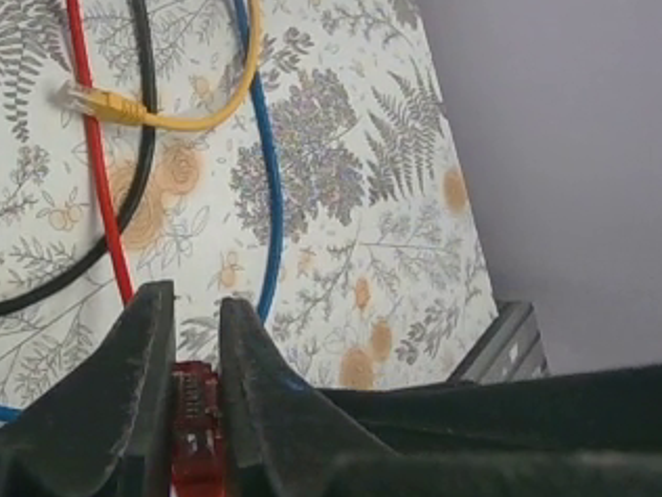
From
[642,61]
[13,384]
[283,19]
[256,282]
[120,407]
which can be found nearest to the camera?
[120,407]

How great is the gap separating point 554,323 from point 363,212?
0.971 ft

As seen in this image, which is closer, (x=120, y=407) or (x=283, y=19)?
(x=120, y=407)

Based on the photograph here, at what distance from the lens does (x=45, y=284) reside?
1.124ft

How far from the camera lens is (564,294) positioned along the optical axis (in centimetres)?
77.7

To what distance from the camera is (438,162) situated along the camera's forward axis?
0.684 meters

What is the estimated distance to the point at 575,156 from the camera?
72.0cm

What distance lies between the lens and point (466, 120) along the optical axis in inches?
29.36

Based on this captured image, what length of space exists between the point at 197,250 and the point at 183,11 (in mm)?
132

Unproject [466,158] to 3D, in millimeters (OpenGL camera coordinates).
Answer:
(118, 81, -760)

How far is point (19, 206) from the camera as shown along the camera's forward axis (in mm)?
342

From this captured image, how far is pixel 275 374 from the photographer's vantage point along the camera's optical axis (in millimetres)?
103

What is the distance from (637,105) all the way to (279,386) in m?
0.645

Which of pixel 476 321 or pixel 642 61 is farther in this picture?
pixel 476 321

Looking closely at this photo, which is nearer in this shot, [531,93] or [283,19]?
[283,19]

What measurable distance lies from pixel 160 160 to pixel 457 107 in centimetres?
39.1

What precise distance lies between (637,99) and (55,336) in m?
0.510

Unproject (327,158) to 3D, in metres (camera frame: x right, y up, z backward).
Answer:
(-0.003, 0.060, -0.550)

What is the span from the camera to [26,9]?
352 mm

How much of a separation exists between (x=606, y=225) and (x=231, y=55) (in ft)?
1.303

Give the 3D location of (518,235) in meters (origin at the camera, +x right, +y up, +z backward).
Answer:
(0.165, 0.012, -0.772)

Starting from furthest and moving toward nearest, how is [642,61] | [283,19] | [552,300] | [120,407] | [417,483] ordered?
[552,300]
[642,61]
[283,19]
[120,407]
[417,483]

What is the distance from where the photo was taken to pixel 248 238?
474 mm
